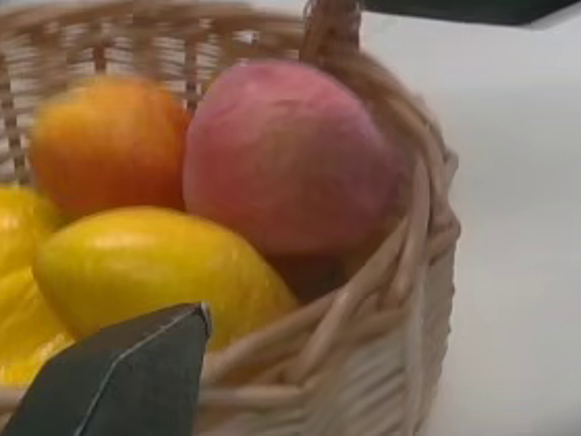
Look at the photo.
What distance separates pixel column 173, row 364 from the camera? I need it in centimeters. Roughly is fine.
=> About 9 centimeters
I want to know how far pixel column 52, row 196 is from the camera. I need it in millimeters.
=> About 264 millimeters
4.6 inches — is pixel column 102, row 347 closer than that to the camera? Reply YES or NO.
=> YES
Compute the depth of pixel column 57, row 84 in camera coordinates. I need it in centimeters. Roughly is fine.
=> About 31 centimeters
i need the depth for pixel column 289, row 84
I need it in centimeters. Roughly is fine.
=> About 23 centimeters
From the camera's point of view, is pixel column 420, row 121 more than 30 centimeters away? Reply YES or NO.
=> NO
